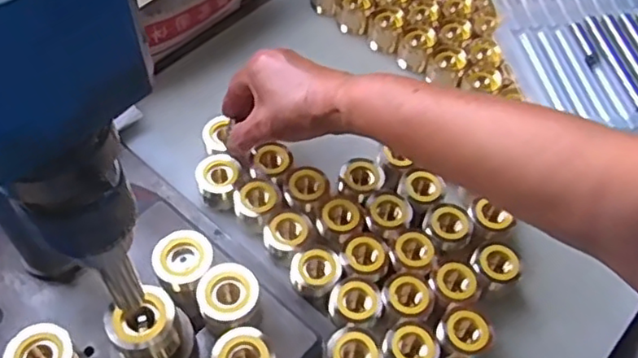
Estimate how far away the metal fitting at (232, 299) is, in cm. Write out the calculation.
Endpoints: (218, 264), (218, 336)
Physical size ≈ 5.0 cm
Size in the image = 336 - 264 = 72 px
Focal length ≈ 620 px
Depth = focal length · physical size / size in the image = 620 · 5.0 / 72 = 43.1 cm
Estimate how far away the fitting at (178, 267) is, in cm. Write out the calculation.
Endpoints: (192, 230), (192, 296)
Physical size ≈ 4.7 cm
Size in the image = 296 - 230 = 66 px
Depth = focal length · physical size / size in the image = 620 · 4.7 / 66 = 44.2 cm
